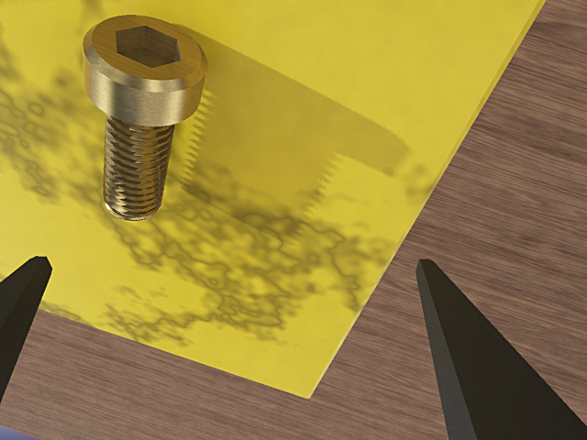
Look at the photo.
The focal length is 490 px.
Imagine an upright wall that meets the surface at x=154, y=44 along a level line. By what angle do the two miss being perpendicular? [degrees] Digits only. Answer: 0
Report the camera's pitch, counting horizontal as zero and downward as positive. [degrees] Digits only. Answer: 42
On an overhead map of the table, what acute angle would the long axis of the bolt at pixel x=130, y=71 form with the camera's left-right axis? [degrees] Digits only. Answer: 71
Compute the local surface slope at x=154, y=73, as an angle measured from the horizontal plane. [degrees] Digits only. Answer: 90
